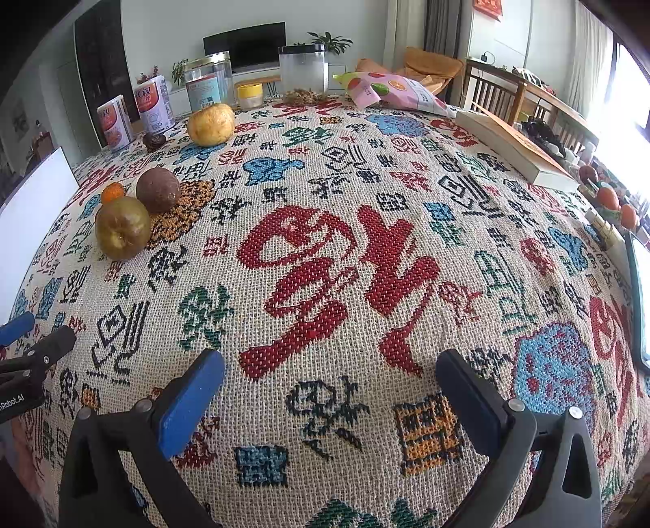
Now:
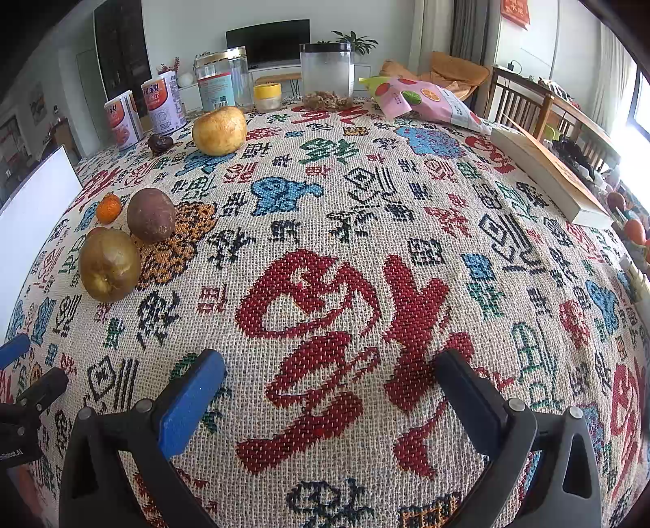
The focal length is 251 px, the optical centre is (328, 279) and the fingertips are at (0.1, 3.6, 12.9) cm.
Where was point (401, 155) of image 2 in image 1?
[370, 136]
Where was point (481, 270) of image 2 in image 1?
[441, 213]
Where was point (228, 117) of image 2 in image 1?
[219, 112]
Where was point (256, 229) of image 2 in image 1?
[251, 195]
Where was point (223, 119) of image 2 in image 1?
[215, 113]
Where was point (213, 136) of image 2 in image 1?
[206, 128]
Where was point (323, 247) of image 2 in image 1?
[306, 202]
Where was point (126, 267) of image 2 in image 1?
[140, 225]
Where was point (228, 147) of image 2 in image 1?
[220, 137]
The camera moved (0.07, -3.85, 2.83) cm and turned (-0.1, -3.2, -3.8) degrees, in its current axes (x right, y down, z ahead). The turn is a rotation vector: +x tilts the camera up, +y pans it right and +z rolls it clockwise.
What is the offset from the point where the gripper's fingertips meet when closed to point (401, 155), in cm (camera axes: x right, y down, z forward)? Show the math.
Same point in image 1: (370, 136)
Lens distortion: too large to triangulate
Depth by eye ≈ 22.7 cm
Right of the camera ≈ 7.4 cm
Down from the camera ≈ -12.7 cm
Offset = (right, down, depth) - fingertips = (7.4, -12.7, 22.7) - (0.1, 3.6, 12.9) = (7.3, -16.3, 9.8) cm
If I closed now, would that point be between the fingertips? no
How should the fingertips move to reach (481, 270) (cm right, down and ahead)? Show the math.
Same point in image 1: (441, 213)
Lens distortion: too large to triangulate
Depth by eye ≈ 14.1 cm
Right of the camera ≈ 9.9 cm
Down from the camera ≈ -0.6 cm
Offset = (right, down, depth) - fingertips = (9.9, -0.6, 14.1) - (0.1, 3.6, 12.9) = (9.8, -4.2, 1.2) cm
If I closed now, would that point be between the fingertips? no
